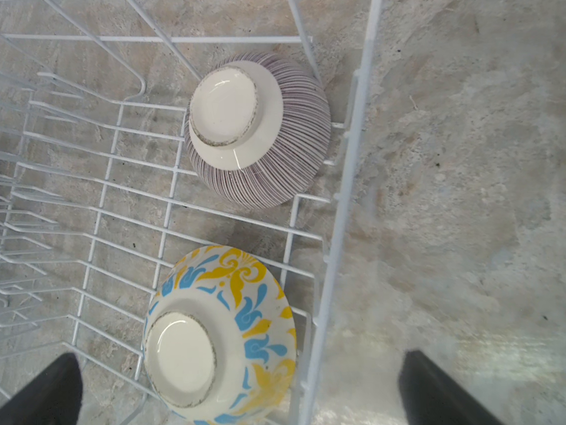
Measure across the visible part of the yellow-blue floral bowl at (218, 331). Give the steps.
Real size ≈ 10.1 cm
Opposite edges: (144, 335), (295, 335)
Size in pixels = 295 - 144 = 151 px
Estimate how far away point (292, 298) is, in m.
0.265
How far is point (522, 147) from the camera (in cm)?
21.2
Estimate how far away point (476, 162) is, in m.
0.222
